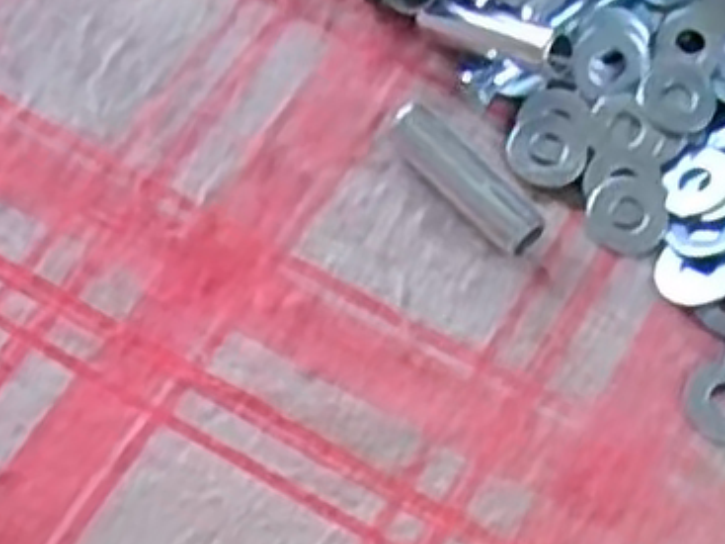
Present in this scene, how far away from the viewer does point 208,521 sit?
27.6cm

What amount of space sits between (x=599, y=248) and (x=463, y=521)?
0.07 m

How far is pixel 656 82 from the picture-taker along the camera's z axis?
311mm

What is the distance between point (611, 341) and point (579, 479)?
0.03m

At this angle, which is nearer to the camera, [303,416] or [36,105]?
[303,416]

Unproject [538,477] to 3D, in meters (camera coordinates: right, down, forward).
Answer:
(0.038, 0.044, 0.279)

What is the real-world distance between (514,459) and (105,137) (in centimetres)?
12.4

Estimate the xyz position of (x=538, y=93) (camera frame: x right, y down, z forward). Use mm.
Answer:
(42, -43, 314)

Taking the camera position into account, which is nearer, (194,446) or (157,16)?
(194,446)

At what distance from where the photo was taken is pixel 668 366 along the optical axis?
28.8 cm

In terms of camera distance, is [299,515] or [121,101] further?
[121,101]

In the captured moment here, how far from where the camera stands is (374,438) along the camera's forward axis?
0.28 metres

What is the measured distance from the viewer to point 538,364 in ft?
0.95

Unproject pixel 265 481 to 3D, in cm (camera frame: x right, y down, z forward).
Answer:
(-2.1, 4.5, 28.0)

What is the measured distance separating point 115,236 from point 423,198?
0.235 ft

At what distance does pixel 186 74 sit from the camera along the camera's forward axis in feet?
1.05

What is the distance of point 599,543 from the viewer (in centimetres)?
27.3

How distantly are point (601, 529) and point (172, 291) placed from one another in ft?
0.36

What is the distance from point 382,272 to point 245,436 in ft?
0.16

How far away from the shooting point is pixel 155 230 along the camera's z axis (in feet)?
1.00

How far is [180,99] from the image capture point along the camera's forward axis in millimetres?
318
